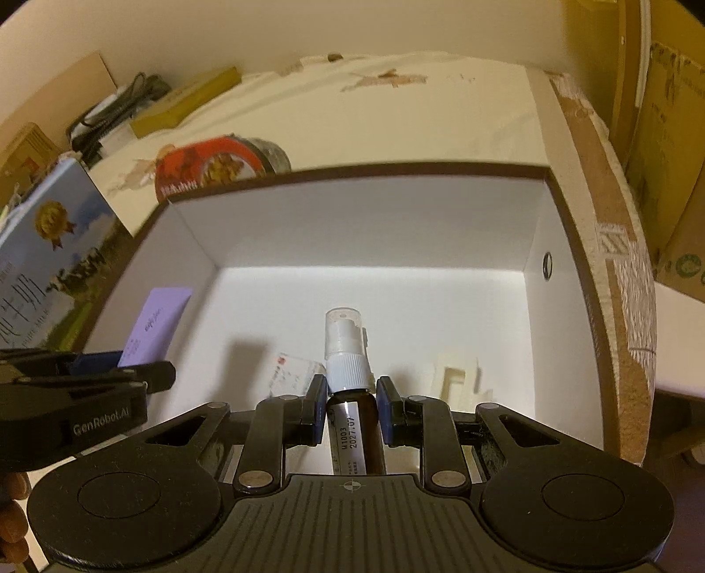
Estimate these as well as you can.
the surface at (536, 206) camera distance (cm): 21.2
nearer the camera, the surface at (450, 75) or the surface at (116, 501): surface at (116, 501)
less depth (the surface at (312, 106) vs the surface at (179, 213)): surface at (179, 213)
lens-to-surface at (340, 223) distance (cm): 27.4
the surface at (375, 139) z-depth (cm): 47.7
